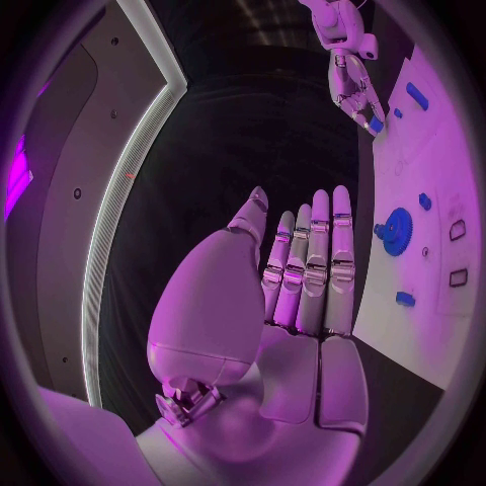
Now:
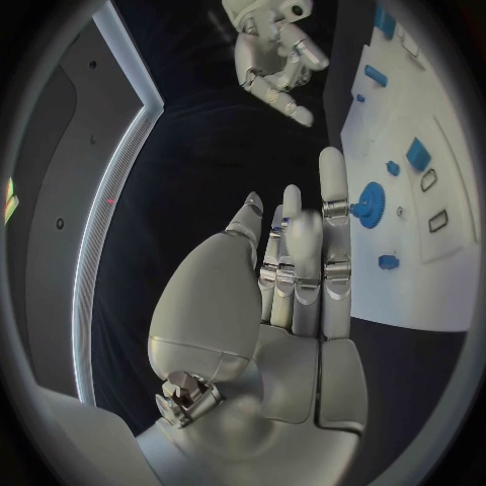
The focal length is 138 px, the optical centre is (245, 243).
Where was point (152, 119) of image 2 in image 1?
[175, 98]
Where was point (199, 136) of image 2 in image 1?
[223, 119]
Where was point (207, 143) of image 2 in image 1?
[230, 128]
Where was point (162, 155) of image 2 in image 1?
[183, 135]
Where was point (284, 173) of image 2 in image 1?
[308, 171]
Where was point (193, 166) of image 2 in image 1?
[215, 150]
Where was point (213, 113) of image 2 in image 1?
[238, 98]
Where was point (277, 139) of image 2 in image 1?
[304, 134]
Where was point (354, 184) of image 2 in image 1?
[382, 203]
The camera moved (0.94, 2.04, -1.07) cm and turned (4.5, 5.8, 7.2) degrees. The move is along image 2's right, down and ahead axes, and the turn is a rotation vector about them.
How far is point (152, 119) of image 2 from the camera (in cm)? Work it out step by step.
In image 1: (175, 98)
Lens distortion: too large to triangulate
Depth ~ 106.1 cm
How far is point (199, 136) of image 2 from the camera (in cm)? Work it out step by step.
In image 1: (223, 119)
Lens distortion: too large to triangulate
Depth ~ 76.2 cm
